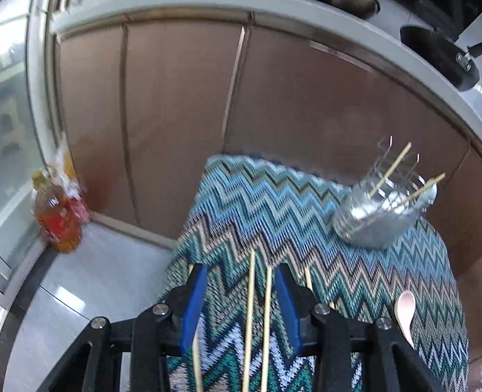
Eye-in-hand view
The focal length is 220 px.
Which has the larger distance to the camera, pixel 78,284 or the zigzag cloth @ 279,215?
=> pixel 78,284
Which has the larger distance to the camera, pixel 290,196 or pixel 237,216?
=> pixel 290,196
How much distance separates the camera from the zigzag-patterned cloth worktop @ 327,229, in centimetres?
=> 32.4
